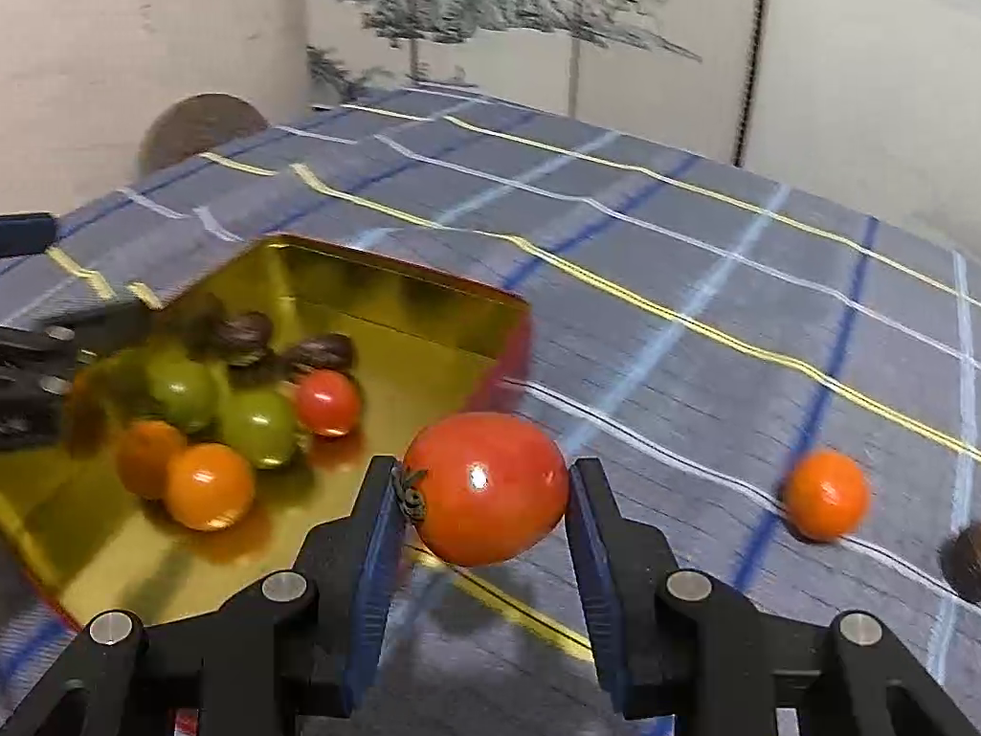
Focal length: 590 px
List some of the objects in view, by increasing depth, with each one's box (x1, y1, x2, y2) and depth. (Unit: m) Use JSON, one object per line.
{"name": "small orange fruit", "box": [783, 449, 870, 542], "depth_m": 0.212}
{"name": "small orange fruit", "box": [164, 443, 256, 531], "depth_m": 0.216}
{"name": "small orange fruit", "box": [115, 419, 188, 500], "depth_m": 0.227}
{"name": "green fruit", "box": [219, 389, 298, 469], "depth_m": 0.242}
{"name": "green fruit", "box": [146, 355, 218, 432], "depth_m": 0.258}
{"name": "small red tomato", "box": [294, 369, 362, 438], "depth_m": 0.264}
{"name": "dark brown date", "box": [283, 333, 356, 375], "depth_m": 0.288}
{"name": "dark brown date", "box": [215, 310, 274, 366], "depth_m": 0.305}

